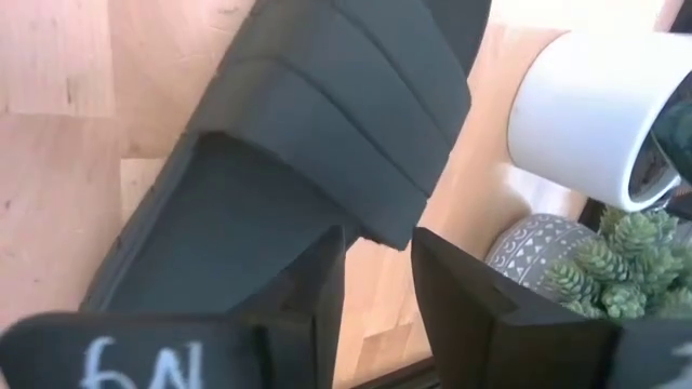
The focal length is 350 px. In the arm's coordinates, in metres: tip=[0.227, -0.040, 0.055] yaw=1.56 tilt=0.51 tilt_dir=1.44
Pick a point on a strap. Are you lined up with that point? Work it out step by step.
Strap: at (346, 97)
Spot straight below the gripper: (353, 224)
Offset right in the picture ≈ 0.000 m
Offset up in the picture ≈ 0.044 m
Picture right, in the arm's axes = (cos(yaw), sin(yaw)) = (cos(1.56), sin(1.56)) = (0.011, 1.000)
Picture up, in the arm's axes = (-sin(yaw), cos(yaw)) = (-1.000, 0.011)
Move = offset right · picture right + offset up · picture up = 0.000 · (0.011, 1.000) + 0.044 · (-1.000, 0.011) = (-0.044, 0.000) m
Target = tip + move = (0.227, -0.040) + (-0.044, 0.000) = (0.183, -0.040) m
Length of the move = √((-0.044)² + 0.000²) = 0.044 m
Lined up (within 0.02 m)? 0.044 ≥ 0.02, so no
